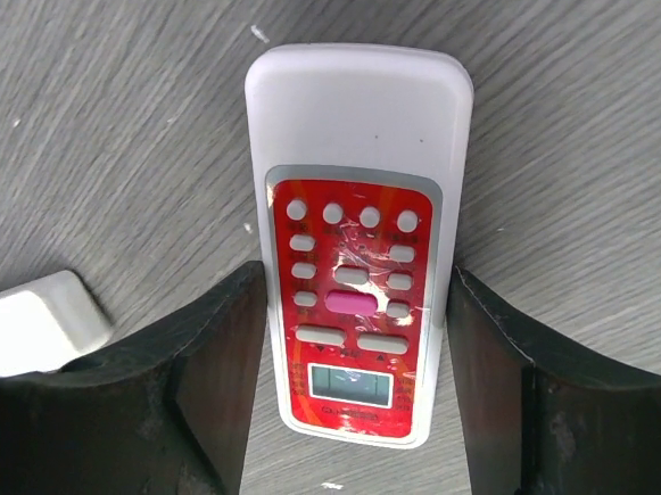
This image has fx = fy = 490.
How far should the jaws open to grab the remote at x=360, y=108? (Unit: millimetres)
52 millimetres

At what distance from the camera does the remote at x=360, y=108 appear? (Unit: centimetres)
11.2 centimetres

